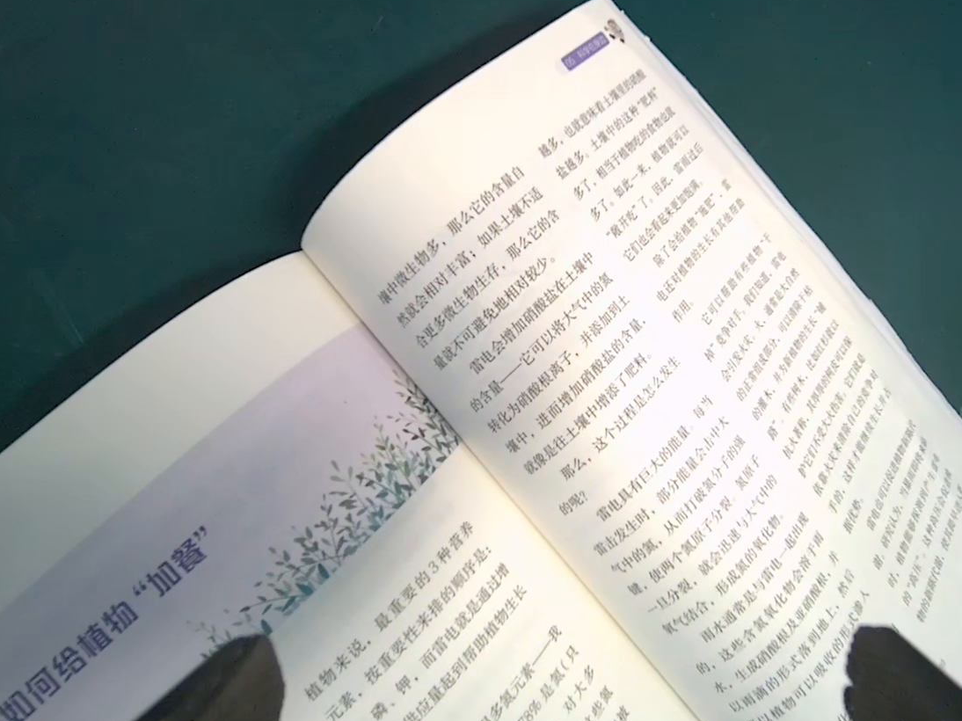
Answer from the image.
Is it a move to the right to line the TCP up with the open book at (644, 328)? -> yep
If we only count the gripper's forward direction, how far is the open book at (644, 328) from the fingertips in centimetres? Roughly is fine. Just the number. -> 9
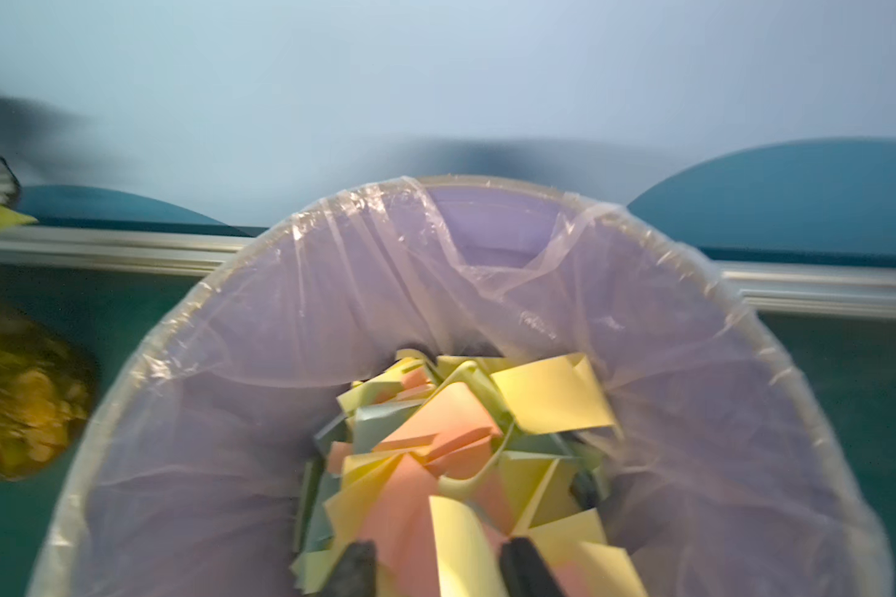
Is it a move to the right to line the TCP up with the purple lined bin at (233, 368)? -> nope
If we only count the gripper's forward direction, how far is the purple lined bin at (233, 368) from the fingertips in centimetres? Roughly is fine. Just the number. -> 10
